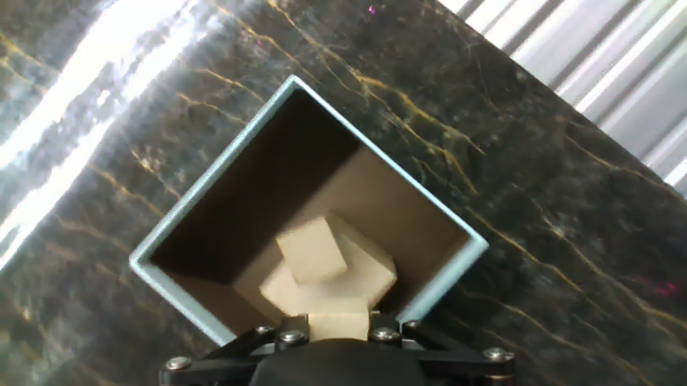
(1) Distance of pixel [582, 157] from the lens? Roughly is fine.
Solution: approx. 35 cm
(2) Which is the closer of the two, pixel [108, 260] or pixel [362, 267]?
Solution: pixel [362, 267]
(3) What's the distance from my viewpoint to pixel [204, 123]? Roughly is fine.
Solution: approx. 37 cm
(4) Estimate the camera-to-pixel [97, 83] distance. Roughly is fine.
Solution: approx. 37 cm
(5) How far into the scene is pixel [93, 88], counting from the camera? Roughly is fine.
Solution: approx. 37 cm
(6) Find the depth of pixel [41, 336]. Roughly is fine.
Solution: approx. 38 cm
